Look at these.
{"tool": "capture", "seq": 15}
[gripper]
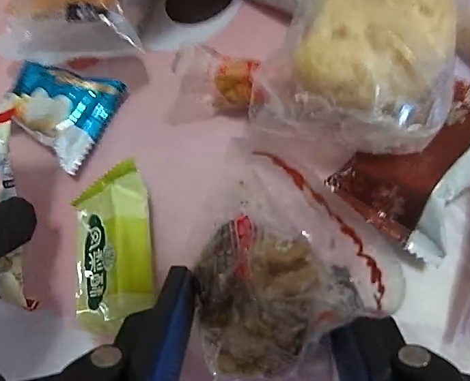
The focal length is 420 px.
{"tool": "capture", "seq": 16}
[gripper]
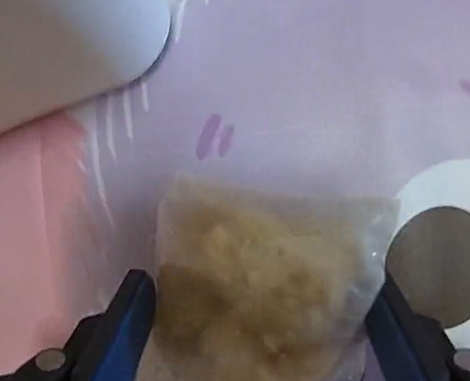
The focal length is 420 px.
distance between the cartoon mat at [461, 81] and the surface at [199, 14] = 9.4 centimetres.
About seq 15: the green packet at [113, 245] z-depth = 15.3 centimetres.
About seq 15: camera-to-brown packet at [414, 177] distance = 13.1 centimetres.
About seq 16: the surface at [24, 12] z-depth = 7.4 centimetres.
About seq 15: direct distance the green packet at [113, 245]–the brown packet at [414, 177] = 11.1 centimetres.
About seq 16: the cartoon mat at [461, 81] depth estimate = 12.1 centimetres.
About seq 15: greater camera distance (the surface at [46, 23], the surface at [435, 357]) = The surface at [46, 23].
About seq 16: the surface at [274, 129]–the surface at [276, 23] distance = 3.8 centimetres.
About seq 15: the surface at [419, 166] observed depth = 13.1 centimetres.
